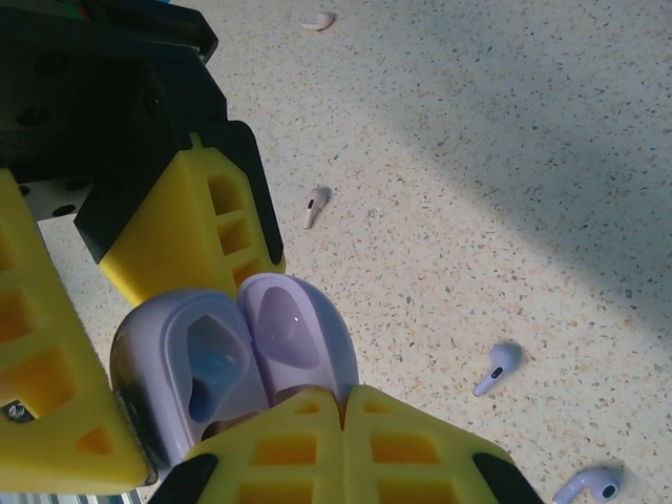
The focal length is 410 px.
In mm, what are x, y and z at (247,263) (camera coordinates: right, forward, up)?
(-23, 105, -2)

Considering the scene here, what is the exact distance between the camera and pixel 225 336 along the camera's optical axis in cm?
8.5

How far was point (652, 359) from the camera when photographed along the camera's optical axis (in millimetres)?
210

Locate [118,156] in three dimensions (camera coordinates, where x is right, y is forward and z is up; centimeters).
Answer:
(-5.6, 10.4, 2.5)

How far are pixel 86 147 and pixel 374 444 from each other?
0.317 feet

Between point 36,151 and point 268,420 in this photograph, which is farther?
point 36,151

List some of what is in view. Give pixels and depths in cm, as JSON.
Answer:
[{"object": "purple earbud", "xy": [499, 368], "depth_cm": 22.6}]

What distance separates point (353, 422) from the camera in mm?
73

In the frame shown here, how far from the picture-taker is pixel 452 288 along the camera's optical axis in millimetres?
265

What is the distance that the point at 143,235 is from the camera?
0.351ft

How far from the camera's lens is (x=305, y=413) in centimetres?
7.8

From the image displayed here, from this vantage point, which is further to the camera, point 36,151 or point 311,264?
point 311,264

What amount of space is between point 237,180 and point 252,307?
36 mm

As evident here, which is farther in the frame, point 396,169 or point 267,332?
point 396,169

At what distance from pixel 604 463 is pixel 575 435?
0.017 metres

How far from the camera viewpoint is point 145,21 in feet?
0.334

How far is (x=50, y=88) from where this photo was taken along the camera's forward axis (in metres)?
0.085

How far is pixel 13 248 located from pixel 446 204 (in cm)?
25.7
